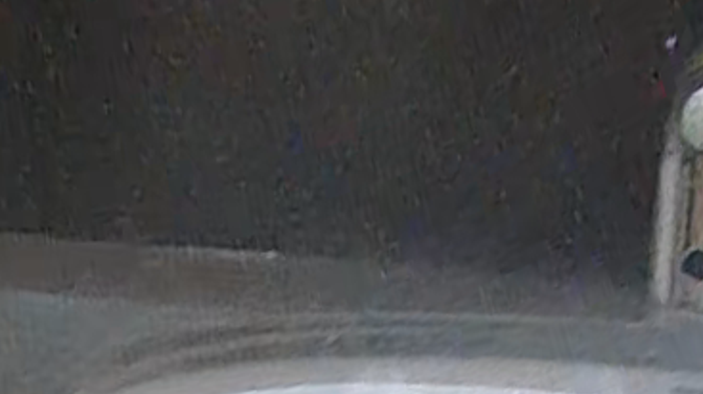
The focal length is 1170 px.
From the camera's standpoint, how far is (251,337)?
19.84 inches

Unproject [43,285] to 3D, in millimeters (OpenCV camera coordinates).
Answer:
(-118, 34, 460)

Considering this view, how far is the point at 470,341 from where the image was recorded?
0.54 m

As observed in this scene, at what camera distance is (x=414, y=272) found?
0.69 meters

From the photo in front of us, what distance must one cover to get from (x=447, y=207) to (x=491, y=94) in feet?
0.23

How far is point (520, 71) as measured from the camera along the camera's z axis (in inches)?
24.14

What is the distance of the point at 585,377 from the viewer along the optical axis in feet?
1.81

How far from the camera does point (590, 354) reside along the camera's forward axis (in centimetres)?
55.0

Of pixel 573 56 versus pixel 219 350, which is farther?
pixel 573 56

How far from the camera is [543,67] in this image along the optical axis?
0.61 meters

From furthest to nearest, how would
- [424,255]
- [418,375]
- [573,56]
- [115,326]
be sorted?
1. [424,255]
2. [573,56]
3. [418,375]
4. [115,326]

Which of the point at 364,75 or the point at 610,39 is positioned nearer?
the point at 364,75

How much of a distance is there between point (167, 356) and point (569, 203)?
1.002 ft

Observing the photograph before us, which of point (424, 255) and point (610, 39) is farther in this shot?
point (424, 255)

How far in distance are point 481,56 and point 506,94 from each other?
0.03 m

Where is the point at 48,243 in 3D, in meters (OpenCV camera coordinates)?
(-0.106, 0.017, 0.422)

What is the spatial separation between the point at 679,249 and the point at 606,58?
0.361ft

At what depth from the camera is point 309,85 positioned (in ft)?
1.50

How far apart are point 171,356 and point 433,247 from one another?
0.23 m

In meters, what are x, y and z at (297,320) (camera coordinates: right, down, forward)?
(-0.023, 0.053, 0.505)

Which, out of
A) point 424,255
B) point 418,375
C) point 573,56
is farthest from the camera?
point 424,255

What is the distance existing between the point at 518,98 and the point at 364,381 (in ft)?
0.61

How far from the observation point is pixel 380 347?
527 millimetres
